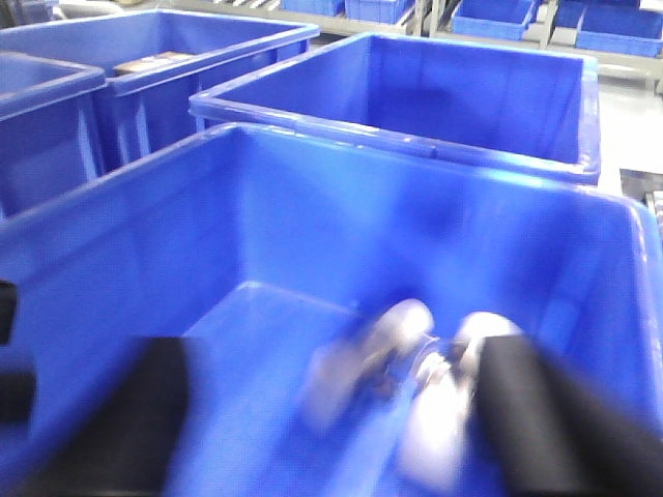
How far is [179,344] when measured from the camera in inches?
4.30

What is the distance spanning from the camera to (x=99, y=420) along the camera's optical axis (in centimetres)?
8.4

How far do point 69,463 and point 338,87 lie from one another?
0.714m

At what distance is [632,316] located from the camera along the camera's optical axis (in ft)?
0.854

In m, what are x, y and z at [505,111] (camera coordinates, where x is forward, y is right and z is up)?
(0.801, 0.272, 0.187)

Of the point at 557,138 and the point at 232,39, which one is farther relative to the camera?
the point at 232,39

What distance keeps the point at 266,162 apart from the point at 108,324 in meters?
0.183

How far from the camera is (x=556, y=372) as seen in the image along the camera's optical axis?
10.0 centimetres

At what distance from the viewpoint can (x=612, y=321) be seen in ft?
0.965

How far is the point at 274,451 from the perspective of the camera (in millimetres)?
349

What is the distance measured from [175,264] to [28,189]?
169 millimetres

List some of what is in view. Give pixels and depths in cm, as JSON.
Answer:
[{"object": "blue box", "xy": [436, 238], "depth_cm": 41.5}, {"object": "blurred metal valve", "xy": [439, 410], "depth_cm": 35.4}]

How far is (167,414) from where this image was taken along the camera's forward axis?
0.092m

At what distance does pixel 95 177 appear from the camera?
0.528 metres

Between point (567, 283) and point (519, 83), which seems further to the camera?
point (519, 83)

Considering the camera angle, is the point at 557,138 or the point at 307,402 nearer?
the point at 307,402

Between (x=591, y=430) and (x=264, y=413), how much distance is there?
322 millimetres

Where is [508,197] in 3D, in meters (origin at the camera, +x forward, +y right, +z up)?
(0.378, 0.131, 0.025)
